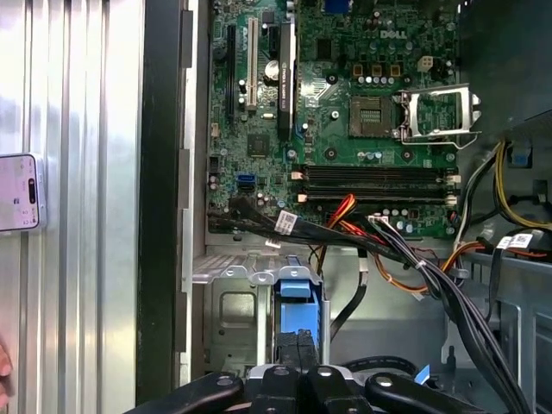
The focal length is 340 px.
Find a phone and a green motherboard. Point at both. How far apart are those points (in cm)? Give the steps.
Phone: at (17, 192), depth ~ 34.0 cm
Green motherboard: at (345, 129), depth ~ 33.7 cm
Offset in the image plane ~ 33.4 cm
Depth offset = 34.0 - 33.7 = 0.3 cm
Total distance = sqrt(offset in the image plane**2 + depth offset**2) = sqrt(33.4**2 + 0.3**2) = 33.4 cm
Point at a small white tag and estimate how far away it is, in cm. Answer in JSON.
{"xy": [286, 222], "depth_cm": 26.0}
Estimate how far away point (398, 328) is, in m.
0.35
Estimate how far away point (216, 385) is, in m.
0.10
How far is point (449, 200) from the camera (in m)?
0.32
